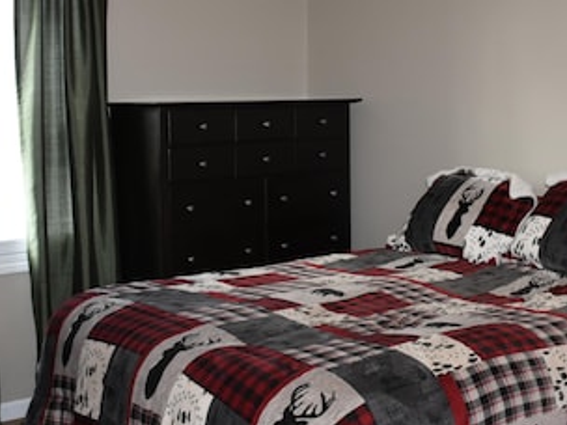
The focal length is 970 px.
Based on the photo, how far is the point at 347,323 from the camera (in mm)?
2944

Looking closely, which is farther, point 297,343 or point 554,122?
point 554,122

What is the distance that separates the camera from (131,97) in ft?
15.1

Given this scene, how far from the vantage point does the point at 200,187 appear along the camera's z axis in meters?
4.38

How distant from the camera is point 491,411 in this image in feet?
8.43

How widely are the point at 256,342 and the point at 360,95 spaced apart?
2.51 m

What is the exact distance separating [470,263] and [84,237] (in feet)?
5.61

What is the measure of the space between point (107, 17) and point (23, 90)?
0.55 metres

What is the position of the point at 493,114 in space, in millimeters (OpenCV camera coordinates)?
(953, -444, 4320)

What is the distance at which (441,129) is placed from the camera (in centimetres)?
459

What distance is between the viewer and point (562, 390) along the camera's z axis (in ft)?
9.09

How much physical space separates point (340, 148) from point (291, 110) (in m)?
0.36

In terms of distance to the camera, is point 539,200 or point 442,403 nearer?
point 442,403

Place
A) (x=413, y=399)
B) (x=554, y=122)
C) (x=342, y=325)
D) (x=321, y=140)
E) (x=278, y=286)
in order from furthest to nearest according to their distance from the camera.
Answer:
(x=321, y=140) > (x=554, y=122) > (x=278, y=286) > (x=342, y=325) > (x=413, y=399)

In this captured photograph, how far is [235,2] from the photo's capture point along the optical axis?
195 inches

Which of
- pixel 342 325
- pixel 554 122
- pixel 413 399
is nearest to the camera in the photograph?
pixel 413 399

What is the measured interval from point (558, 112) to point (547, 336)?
1499mm

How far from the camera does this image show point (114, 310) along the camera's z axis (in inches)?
123

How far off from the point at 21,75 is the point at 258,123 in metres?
1.07

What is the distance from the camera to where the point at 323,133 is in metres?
4.80

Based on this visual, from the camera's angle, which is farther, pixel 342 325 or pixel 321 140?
pixel 321 140

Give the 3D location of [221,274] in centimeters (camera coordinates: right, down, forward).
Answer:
(-23, 23, 365)

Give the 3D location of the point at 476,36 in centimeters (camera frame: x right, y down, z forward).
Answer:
(89, -81, 436)
